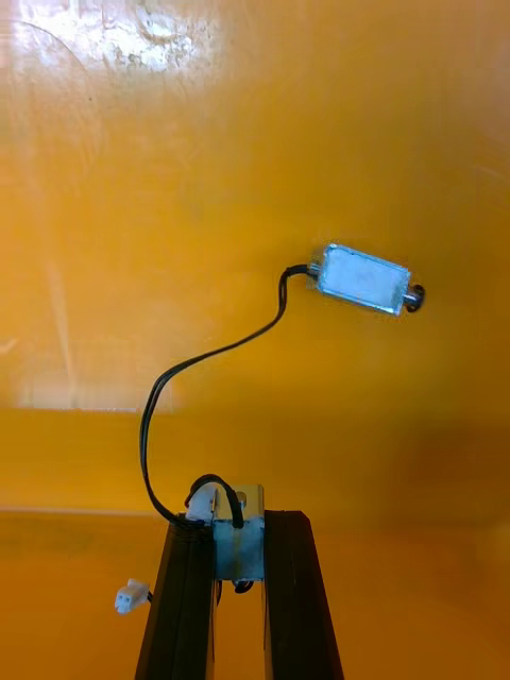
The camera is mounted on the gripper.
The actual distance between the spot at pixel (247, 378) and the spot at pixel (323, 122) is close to seven centimetres.
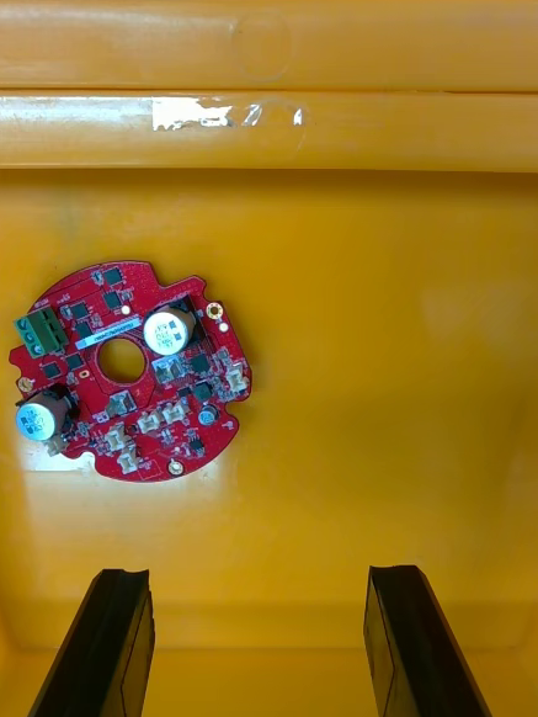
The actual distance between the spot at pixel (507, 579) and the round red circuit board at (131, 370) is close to twenty-two centimetres.
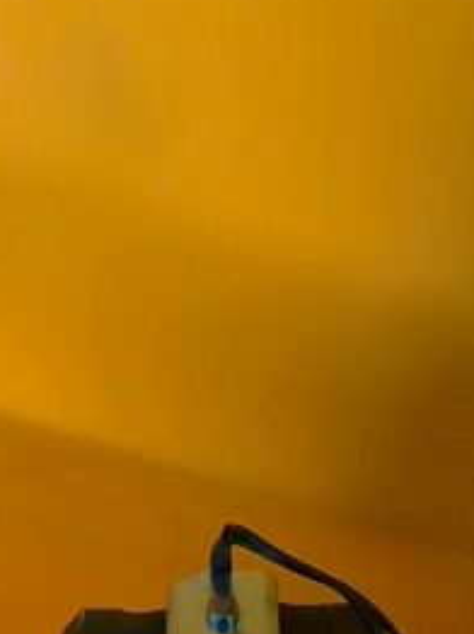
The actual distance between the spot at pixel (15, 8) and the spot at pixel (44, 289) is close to five centimetres.
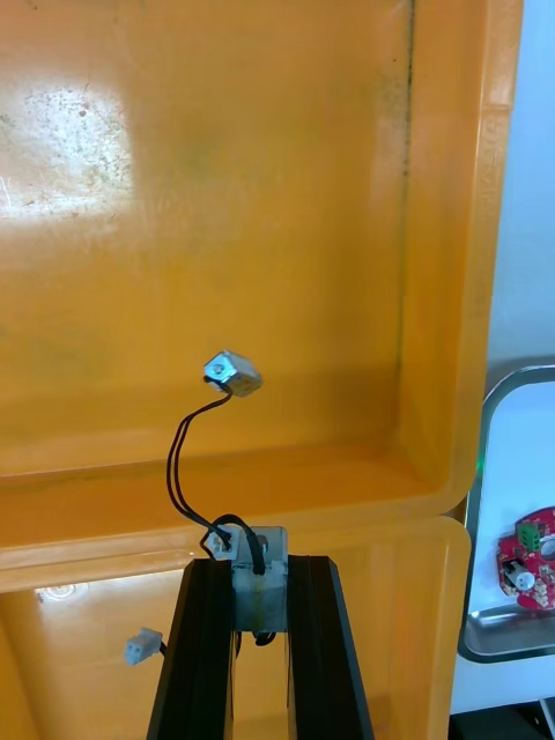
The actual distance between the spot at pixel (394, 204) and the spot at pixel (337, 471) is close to seventeen centimetres.
